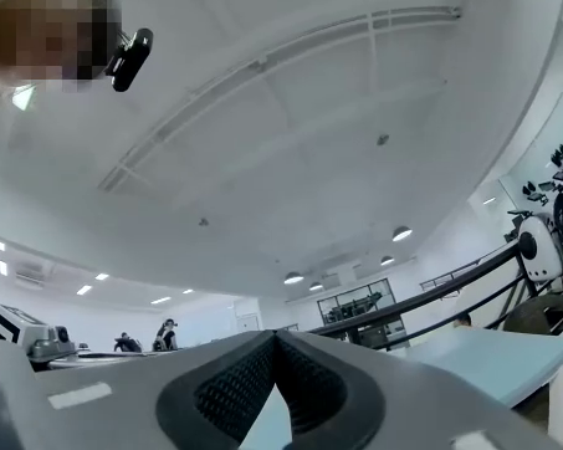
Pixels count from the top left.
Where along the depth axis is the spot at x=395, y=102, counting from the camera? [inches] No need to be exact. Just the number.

102

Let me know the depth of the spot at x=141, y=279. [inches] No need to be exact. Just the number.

105

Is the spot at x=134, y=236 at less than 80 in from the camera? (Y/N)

N

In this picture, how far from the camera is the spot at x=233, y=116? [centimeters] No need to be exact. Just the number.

235

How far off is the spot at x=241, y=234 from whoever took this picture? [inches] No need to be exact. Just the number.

183

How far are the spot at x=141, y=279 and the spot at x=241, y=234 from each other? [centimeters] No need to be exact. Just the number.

252

